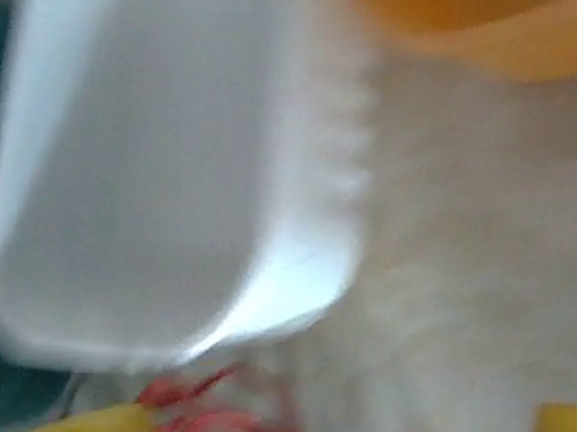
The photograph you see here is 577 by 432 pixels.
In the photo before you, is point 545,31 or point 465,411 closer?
point 545,31

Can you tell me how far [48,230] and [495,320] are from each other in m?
0.20

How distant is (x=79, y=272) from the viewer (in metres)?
0.34

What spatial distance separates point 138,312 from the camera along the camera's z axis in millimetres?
347

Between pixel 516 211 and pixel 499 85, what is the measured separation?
0.04 meters

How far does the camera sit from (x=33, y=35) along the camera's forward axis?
342 millimetres

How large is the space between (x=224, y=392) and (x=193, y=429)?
0.066ft

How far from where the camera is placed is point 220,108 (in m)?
0.34

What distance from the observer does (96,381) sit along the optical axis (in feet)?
1.19

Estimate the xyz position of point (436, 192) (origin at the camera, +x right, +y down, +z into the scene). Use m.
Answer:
(0.052, -0.009, 0.262)

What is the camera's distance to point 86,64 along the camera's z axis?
0.36m

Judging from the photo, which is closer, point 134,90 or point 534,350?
point 534,350

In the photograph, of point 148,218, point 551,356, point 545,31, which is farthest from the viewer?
point 148,218

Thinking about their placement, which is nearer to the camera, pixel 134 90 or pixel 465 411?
pixel 465 411

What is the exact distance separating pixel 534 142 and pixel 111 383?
22.0 centimetres

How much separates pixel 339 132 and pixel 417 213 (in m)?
0.04

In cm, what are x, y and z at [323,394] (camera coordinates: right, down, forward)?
(1.3, 6.4, 27.8)

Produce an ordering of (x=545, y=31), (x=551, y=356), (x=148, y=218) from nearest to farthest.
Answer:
(x=545, y=31) → (x=551, y=356) → (x=148, y=218)

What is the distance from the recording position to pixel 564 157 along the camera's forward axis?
23.4 centimetres

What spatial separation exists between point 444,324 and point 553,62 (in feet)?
0.31

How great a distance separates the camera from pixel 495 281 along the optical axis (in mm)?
242

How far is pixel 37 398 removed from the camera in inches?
14.21

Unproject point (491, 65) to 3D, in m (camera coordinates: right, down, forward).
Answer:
(0.060, -0.044, 0.216)
